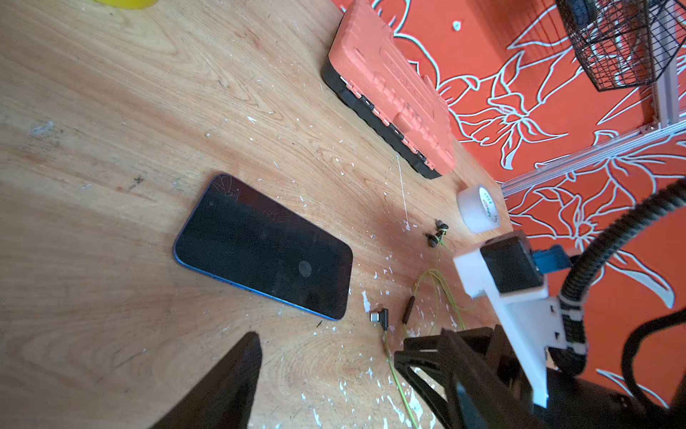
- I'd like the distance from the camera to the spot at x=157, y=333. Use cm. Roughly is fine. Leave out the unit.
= 14
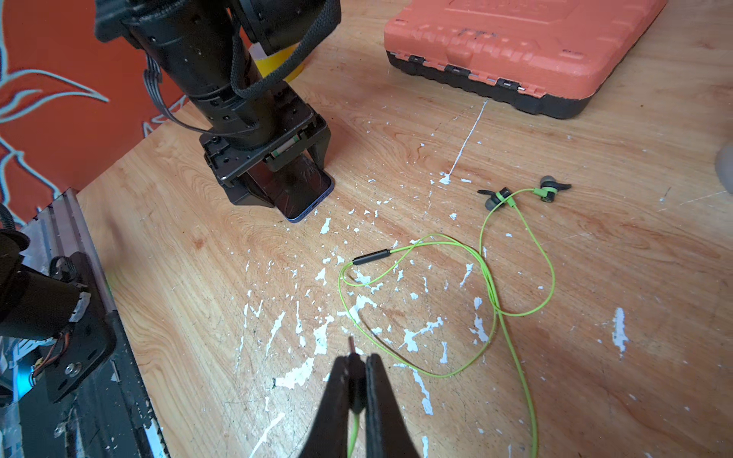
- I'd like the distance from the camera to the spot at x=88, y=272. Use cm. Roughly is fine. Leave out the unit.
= 36
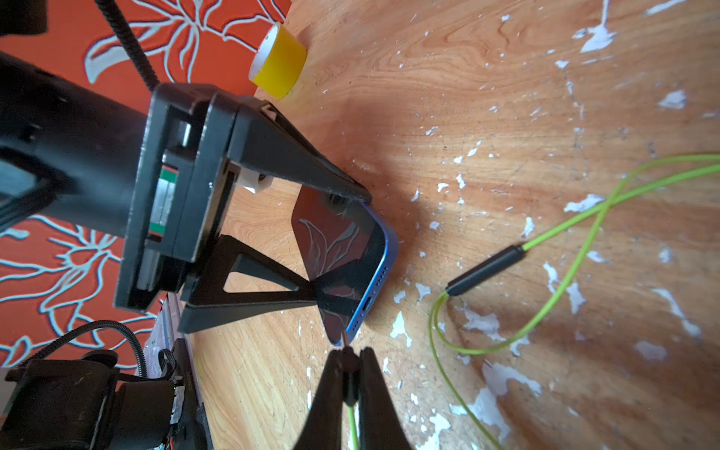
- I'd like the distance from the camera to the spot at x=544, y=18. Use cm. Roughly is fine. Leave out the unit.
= 14
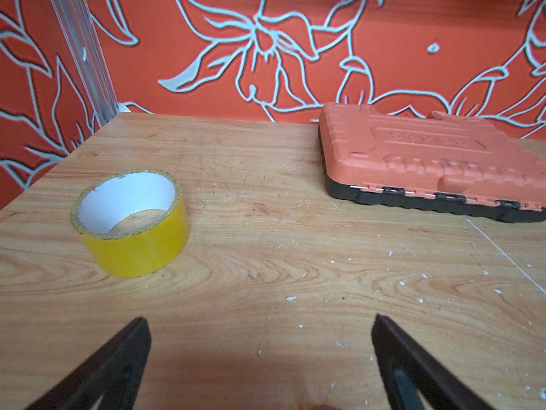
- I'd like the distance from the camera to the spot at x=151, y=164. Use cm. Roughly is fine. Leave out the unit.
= 32
